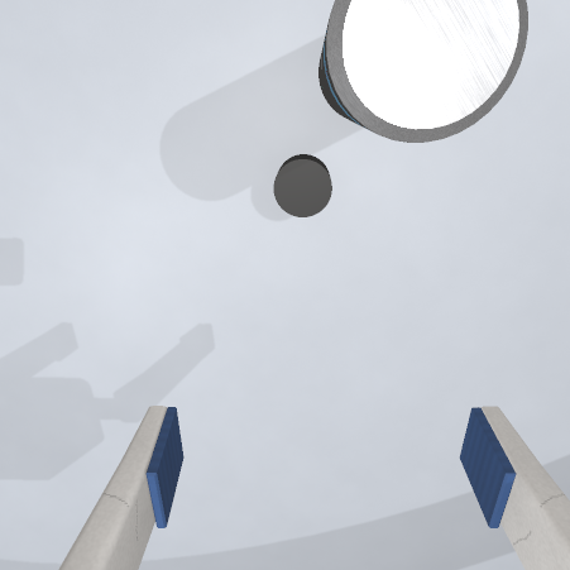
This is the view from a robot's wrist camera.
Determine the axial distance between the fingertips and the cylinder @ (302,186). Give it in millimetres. The cylinder @ (302,186) is 146 mm ahead.
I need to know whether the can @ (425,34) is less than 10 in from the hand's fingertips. Yep.
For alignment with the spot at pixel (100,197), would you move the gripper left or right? Pretty sure it's left.
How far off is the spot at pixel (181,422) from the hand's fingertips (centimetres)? Approximately 23.9 cm.
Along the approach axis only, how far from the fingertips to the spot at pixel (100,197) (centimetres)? The spot at pixel (100,197): 17.5 cm.
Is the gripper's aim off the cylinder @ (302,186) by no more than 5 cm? Yep.
